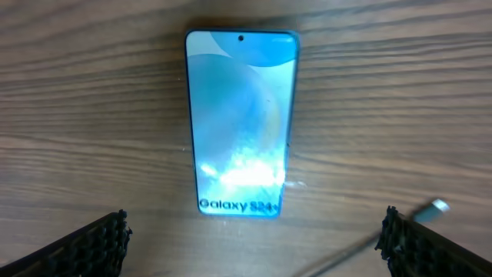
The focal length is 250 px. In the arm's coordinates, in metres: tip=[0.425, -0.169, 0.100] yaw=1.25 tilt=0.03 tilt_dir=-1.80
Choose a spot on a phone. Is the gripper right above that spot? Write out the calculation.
Phone: pixel (241, 61)
Where the gripper would land: (249, 124)
Offset right in the picture ≈ -0.006 m
Offset up in the picture ≈ 0.046 m
Picture right, in the arm's axes = (cos(yaw), sin(yaw)) = (cos(1.25), sin(1.25)) = (0.315, 0.949)
Picture up, in the arm's axes = (-sin(yaw), cos(yaw)) = (-0.949, 0.315)
Move = offset right × picture right + offset up × picture up = -0.006 × (0.315, 0.949) + 0.046 × (-0.949, 0.315) = (-0.046, 0.009) m
Goal = tip + move = (0.425, -0.169) + (-0.046, 0.009) = (0.379, -0.160) m
Length of the move = √((-0.046)² + 0.009²) = 0.047 m
Lined up (within 0.02 m)? 0.047 ≥ 0.02, so no
